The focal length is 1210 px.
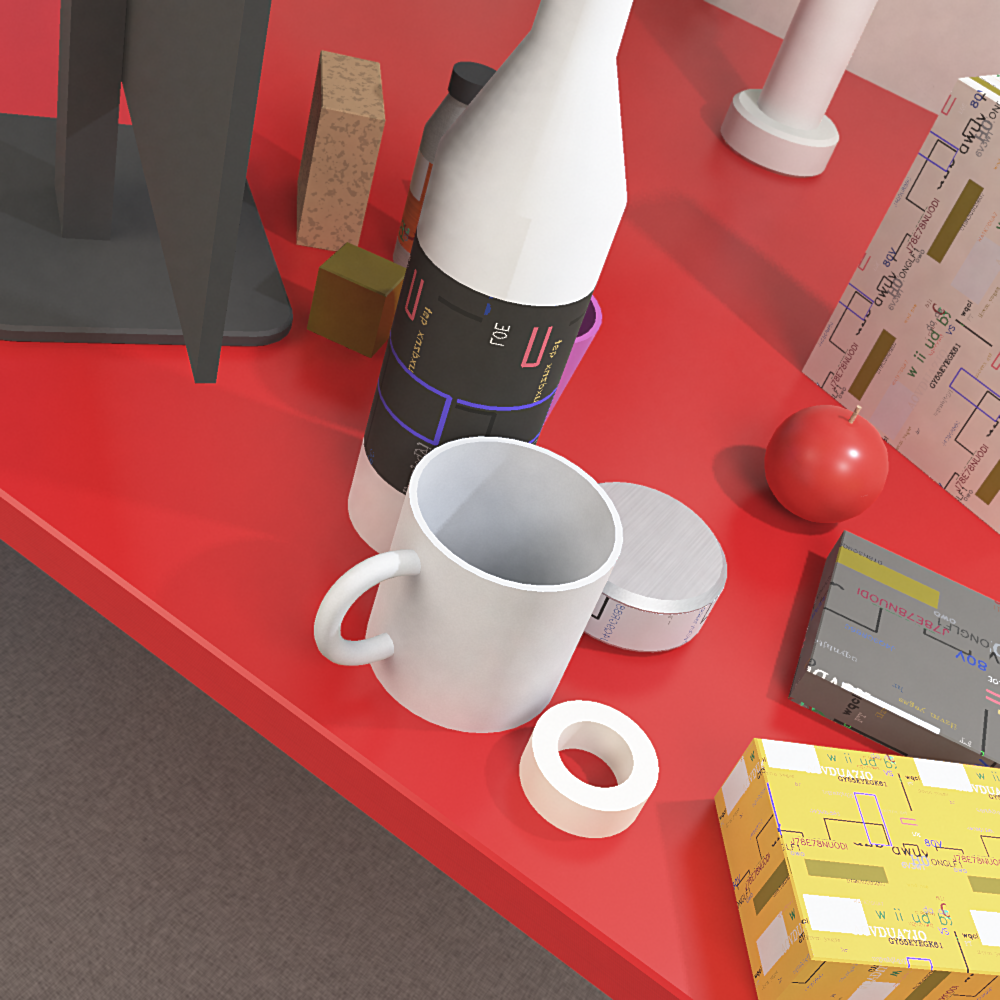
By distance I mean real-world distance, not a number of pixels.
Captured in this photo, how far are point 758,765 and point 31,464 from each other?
340mm

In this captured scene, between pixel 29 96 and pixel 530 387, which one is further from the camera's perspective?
pixel 29 96

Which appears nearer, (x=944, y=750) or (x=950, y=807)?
(x=950, y=807)

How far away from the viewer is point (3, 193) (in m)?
0.674

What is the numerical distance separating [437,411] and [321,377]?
0.533ft

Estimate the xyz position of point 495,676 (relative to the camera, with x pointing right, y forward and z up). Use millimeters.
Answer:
(-2, 475, -69)

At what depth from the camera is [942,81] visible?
48.17 inches

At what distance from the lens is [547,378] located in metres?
0.502

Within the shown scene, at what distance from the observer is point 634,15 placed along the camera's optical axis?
121.4 centimetres

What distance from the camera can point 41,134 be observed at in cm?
73.0

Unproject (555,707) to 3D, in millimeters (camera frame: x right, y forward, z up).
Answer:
(23, 495, -85)

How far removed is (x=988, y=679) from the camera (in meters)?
0.575

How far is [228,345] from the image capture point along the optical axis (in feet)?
2.104

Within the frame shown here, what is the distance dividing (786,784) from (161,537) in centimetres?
28.2

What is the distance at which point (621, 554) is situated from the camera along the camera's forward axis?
55.1cm

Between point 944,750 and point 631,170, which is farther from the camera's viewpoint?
point 631,170

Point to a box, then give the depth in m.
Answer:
[339,151], 0.696 m

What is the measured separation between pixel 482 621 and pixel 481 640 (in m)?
0.010
